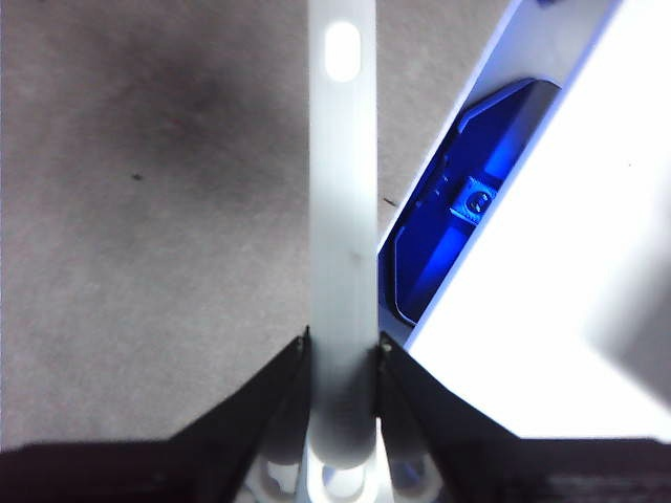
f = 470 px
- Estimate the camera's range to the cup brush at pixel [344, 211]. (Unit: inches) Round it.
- 4 inches
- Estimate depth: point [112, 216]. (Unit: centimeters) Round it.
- 30 centimeters
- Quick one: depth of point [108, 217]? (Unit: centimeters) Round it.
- 30 centimeters
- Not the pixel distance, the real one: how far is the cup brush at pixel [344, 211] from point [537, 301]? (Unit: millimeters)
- 217 millimeters
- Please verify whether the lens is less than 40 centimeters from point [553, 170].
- Yes
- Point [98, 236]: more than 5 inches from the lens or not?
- Yes
